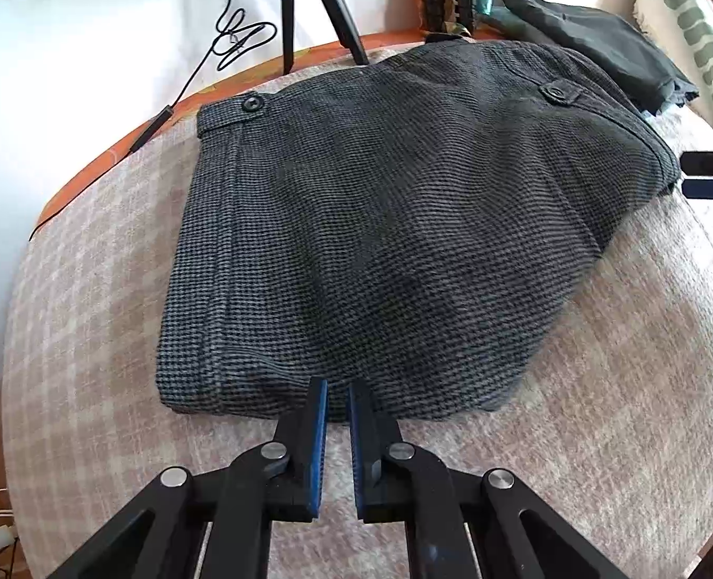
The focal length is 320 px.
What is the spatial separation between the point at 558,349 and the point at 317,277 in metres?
0.12

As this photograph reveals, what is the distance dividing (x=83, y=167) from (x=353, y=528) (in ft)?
1.62

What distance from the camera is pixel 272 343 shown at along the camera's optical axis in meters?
0.14

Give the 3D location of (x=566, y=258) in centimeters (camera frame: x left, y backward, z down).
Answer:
(-9.7, -12.7, -1.6)

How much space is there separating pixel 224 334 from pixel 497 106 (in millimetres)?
224

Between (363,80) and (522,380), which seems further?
(363,80)

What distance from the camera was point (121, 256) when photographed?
0.20 metres

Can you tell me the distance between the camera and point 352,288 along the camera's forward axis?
0.14m

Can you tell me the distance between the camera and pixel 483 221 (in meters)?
0.14

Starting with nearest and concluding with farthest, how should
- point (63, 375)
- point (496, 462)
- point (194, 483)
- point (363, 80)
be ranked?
point (194, 483) → point (496, 462) → point (63, 375) → point (363, 80)

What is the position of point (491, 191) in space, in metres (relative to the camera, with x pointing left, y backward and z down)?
(-0.068, -0.149, -0.050)

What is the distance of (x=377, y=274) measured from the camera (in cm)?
13.7

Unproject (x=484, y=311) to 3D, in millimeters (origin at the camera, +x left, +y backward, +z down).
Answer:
(-51, -121, 8)

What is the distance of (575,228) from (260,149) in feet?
0.66

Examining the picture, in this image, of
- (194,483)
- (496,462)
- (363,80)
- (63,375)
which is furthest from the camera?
(363,80)

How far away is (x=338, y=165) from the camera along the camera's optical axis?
0.18 metres

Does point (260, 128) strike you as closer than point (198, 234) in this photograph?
No

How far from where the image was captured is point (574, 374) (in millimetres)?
130

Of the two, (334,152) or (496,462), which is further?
(334,152)

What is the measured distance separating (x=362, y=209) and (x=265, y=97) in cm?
14.7

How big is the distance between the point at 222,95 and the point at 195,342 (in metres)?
0.29

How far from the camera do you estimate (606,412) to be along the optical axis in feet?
0.39

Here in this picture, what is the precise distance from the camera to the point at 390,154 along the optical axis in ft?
0.58
